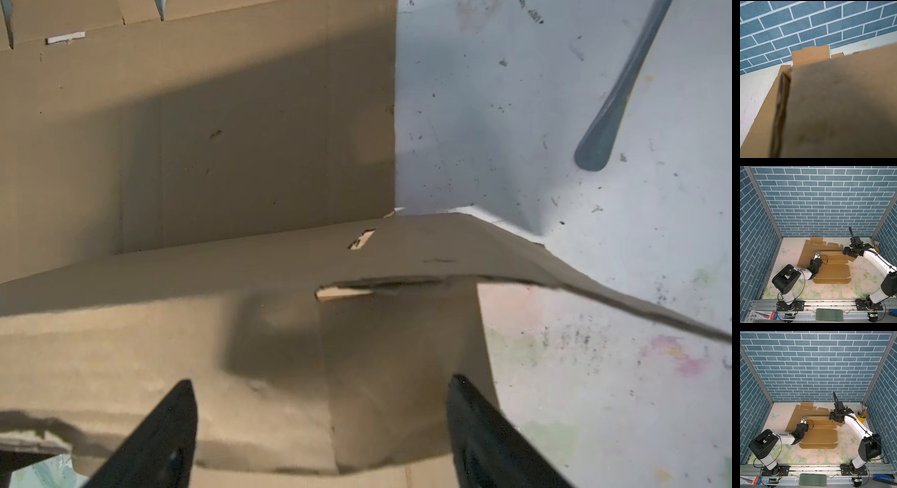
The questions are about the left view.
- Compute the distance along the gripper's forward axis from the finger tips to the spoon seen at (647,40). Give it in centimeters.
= 16.0
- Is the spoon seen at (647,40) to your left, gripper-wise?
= No.
